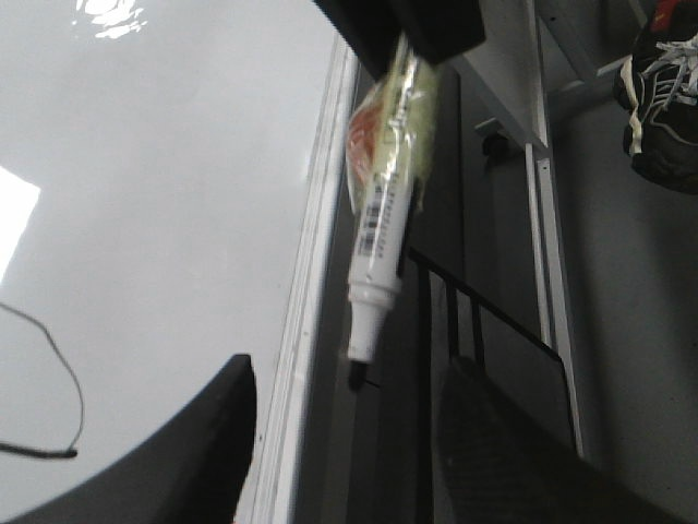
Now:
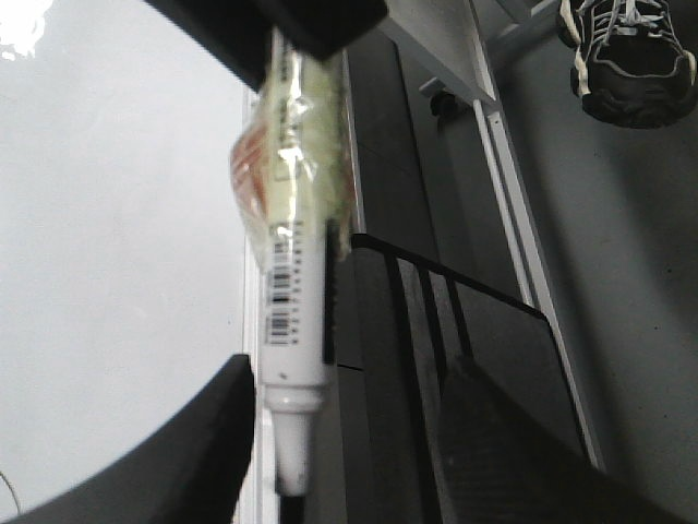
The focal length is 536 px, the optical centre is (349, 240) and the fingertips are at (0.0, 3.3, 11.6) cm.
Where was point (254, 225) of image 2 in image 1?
[360, 174]
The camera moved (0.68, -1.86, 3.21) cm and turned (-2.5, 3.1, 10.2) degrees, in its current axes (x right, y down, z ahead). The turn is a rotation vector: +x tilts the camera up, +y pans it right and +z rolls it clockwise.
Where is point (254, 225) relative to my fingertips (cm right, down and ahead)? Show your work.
Same point in image 1: (360, 174)
Lens distortion: small
Without the rotation = (360, 174) rotated by (2.5, -3.1, -10.2) degrees = (317, 152)
Shift in y = 152 − 225 = -73 px
Pixels from centre = 152 − 240 = -88 px
Depth = (focal length × move down − pixels from centre × move ahead) ÷ shift = (536 × (-1.86) − (-88) × 3.21) ÷ (-73) = (-996.96 − (-282.48)) ÷ (-73) = -714.48 ÷ (-73) = 9.8 cm
Right of the camera = (x − centre x) × depth ÷ focal length = (254 − 349) × 9.8 ÷ 536 = -1.7 cm
Down from the camera = (y − centre y) × depth ÷ focal length = (225 − 240) × 9.8 ÷ 536 = -0.3 cm
From the fingertips = (right, down, depth) − fingertips = (-1.7, -0.3, 9.8) − (0.0, 3.3, 11.6) = (-1.7, -3.6, -1.8) cm
Between the fingers? no
